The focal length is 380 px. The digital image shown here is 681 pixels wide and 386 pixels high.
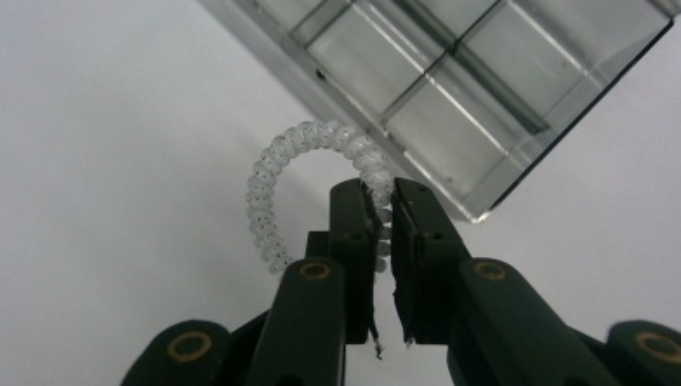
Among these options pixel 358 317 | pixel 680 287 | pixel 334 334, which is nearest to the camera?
pixel 334 334

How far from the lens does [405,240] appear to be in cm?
8.5

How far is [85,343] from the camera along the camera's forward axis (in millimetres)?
200

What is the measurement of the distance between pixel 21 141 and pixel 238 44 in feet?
0.422

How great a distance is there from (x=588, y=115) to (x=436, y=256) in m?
0.177

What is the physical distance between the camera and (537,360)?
0.050 metres

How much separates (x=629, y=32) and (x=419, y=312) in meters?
0.214

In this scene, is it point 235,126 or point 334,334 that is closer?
point 334,334

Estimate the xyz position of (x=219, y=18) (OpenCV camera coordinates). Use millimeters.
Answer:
(-66, -96, 206)

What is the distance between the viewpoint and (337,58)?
0.662 feet

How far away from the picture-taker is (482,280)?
68mm

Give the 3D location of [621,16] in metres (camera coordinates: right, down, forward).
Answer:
(0.151, -0.095, 0.198)

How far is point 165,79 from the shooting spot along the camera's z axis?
20.5 cm

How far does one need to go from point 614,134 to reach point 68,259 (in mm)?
299

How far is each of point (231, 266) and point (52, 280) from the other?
9.6 centimetres

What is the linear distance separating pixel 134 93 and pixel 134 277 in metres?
0.099

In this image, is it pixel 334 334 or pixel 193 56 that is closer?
pixel 334 334

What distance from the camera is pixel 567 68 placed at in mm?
198

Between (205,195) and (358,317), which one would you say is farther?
(205,195)

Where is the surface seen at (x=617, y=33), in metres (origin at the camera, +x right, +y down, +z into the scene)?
(0.149, -0.085, 0.198)

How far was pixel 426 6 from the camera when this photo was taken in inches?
7.19

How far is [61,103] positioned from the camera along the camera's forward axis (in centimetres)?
20.5

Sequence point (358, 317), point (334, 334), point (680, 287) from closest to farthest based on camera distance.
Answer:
point (334, 334) < point (358, 317) < point (680, 287)
